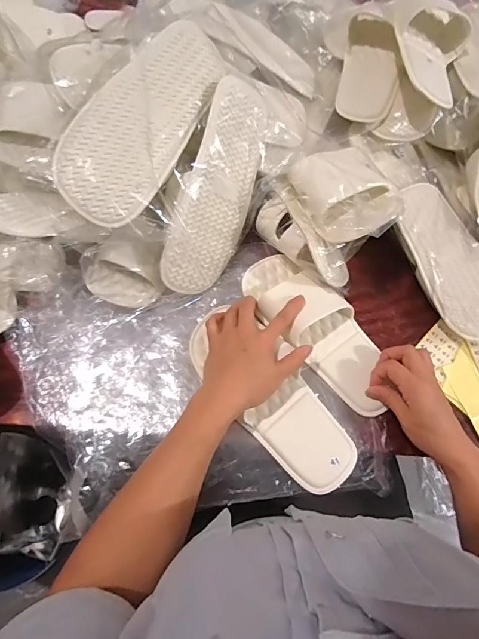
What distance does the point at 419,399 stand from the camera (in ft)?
1.404

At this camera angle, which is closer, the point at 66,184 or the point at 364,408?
the point at 66,184

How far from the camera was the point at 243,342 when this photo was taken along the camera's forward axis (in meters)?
0.431

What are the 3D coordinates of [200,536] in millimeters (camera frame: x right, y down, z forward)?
(-34, 187, 323)

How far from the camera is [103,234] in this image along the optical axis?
43.2 cm

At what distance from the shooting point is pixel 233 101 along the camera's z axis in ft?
1.518

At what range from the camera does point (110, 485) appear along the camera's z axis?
45.0 centimetres

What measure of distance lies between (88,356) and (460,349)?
506 mm

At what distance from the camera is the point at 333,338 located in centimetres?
51.2

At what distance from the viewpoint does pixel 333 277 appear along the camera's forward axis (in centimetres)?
48.7

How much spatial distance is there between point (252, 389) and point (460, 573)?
229 millimetres

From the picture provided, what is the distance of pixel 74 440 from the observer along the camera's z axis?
43.1 cm

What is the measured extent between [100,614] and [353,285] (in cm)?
47.5

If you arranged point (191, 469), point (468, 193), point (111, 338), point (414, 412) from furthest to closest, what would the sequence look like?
1. point (468, 193)
2. point (111, 338)
3. point (414, 412)
4. point (191, 469)

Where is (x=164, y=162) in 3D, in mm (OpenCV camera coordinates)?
(-87, -182, 433)

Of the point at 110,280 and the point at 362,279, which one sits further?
the point at 362,279

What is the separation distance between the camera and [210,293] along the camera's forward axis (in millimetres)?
532

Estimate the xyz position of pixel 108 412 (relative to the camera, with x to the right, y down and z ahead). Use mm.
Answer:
(-159, 113, 454)

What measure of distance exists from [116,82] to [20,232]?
0.197 metres

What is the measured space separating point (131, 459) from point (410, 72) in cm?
59.3

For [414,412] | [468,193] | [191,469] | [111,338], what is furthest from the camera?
[468,193]

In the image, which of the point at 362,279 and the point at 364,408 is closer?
the point at 364,408

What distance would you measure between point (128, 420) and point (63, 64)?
0.451m
